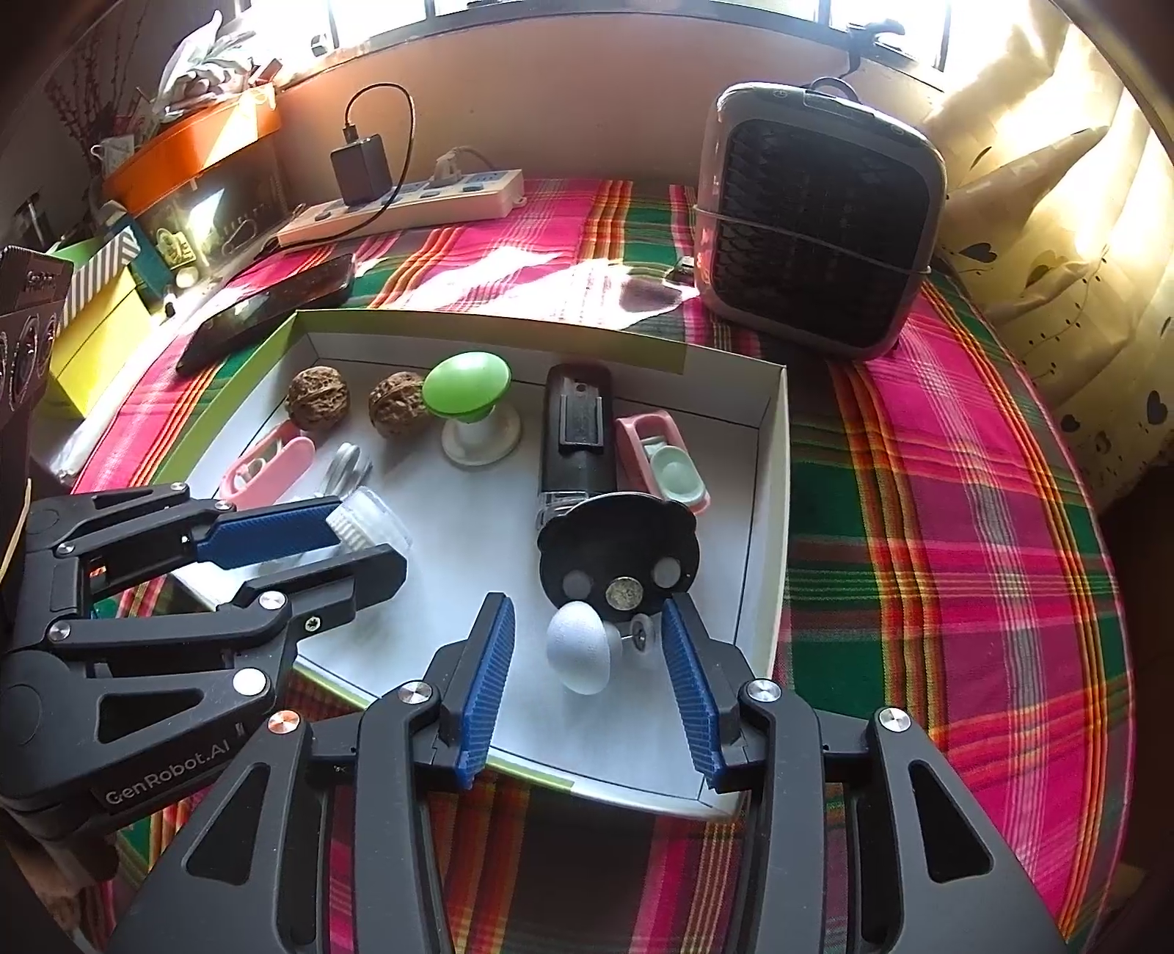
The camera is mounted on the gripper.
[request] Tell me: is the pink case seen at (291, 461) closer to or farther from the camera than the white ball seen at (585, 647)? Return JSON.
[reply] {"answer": "farther"}
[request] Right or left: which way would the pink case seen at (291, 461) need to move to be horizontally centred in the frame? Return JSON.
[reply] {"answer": "right"}
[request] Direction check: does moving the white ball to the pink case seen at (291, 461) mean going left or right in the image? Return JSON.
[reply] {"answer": "left"}
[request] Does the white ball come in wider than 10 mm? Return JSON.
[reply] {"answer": true}
